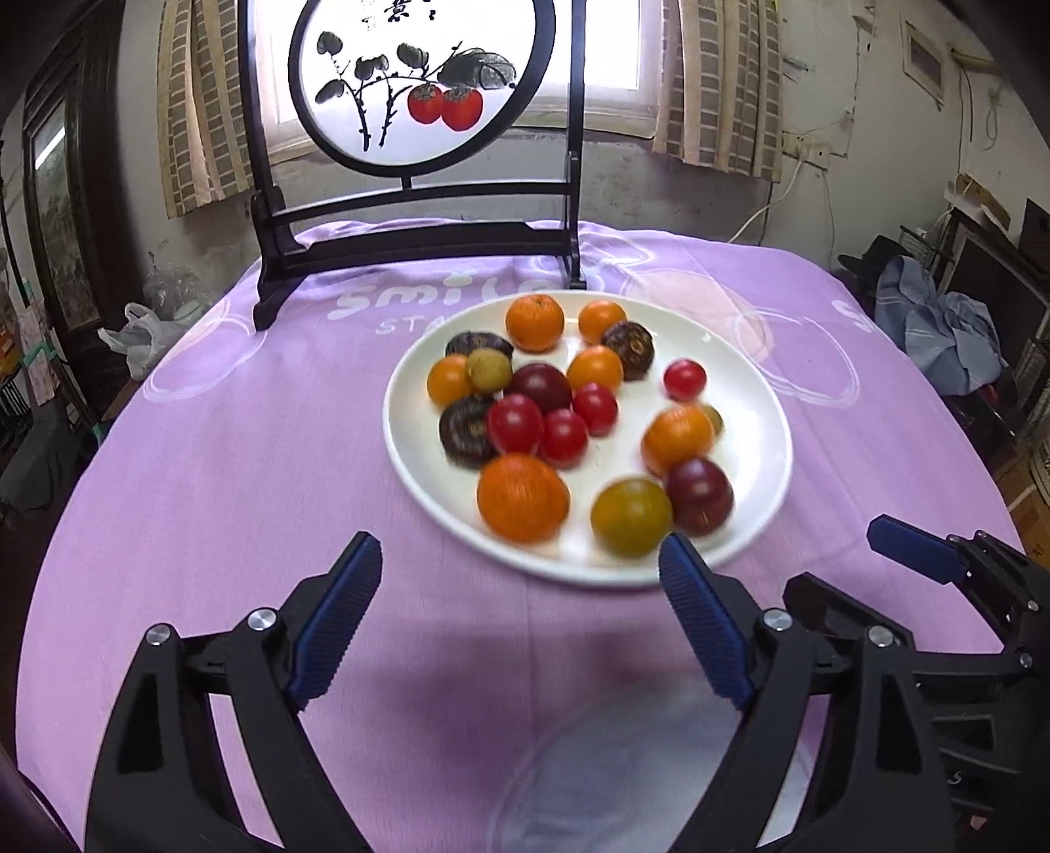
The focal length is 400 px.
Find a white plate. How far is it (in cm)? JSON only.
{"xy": [753, 451], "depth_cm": 22.6}
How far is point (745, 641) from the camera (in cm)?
6.5
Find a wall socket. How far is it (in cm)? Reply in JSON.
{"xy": [793, 143], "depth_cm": 70.0}
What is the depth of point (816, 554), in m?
0.19
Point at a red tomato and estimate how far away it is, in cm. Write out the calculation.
Pixel: (596, 404)
Edge pixels: (582, 386), (612, 428)
Apparent size = √((612 - 582)² + (428 - 386)²) = 52 px
Physical size ≈ 3.1 cm
Distance = focal length × physical size / apparent size = 400 × 3.1 / 52 = 23.8 cm
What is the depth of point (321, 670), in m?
0.07
